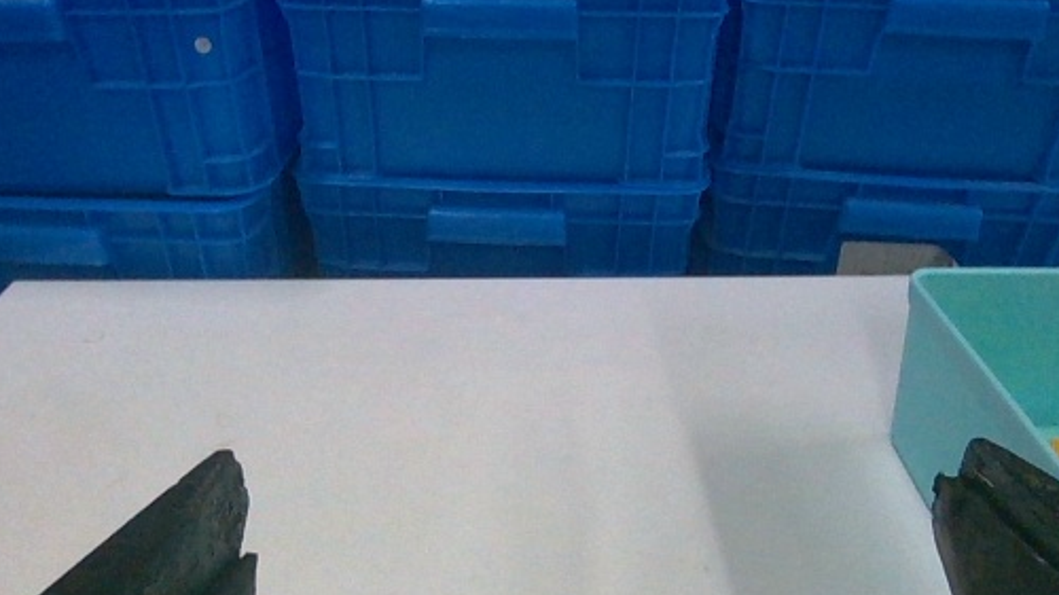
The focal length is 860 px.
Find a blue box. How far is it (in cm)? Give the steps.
Pixel: (553, 66)
Edges: (293, 33), (714, 33)
Apparent span = 714 − 293 = 421 px
True span ≈ 28.7 cm
Depth = focal length × true span / apparent span = 860 × 28.7 / 421 = 58.6 cm
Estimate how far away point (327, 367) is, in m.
0.527
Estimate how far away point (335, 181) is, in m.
0.636
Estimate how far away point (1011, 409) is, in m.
0.338
